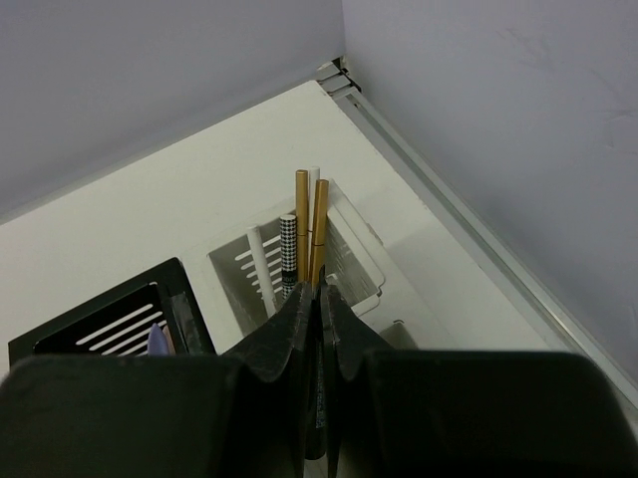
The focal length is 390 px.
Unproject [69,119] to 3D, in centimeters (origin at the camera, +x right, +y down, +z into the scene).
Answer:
(-27.9, -13.3, 44.0)

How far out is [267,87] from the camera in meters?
0.524

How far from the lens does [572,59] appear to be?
0.247 m

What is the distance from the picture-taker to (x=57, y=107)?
1.389ft

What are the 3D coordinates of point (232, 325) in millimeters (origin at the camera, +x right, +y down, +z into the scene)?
(-43, 46, 206)

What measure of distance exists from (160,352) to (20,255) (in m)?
0.301

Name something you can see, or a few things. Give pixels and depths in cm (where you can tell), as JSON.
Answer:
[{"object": "white stick", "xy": [261, 267], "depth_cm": 23.7}, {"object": "black mesh holder", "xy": [94, 333]}, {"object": "checkered stick", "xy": [288, 249], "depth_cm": 24.0}, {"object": "white holder", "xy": [351, 261], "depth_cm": 22.7}, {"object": "gold pencil", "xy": [319, 224], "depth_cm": 23.3}]

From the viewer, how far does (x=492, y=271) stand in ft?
1.172

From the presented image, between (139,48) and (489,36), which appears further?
(139,48)

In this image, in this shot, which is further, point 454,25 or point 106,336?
point 454,25

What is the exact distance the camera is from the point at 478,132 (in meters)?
0.361

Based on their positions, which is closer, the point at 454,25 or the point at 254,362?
the point at 254,362

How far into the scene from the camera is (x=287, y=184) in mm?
422

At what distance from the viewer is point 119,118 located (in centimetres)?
46.5

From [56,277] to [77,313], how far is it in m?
0.218

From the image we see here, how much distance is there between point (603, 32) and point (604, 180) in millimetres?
95

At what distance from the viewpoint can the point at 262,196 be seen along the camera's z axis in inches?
16.44

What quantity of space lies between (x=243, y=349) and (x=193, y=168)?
15.92 inches
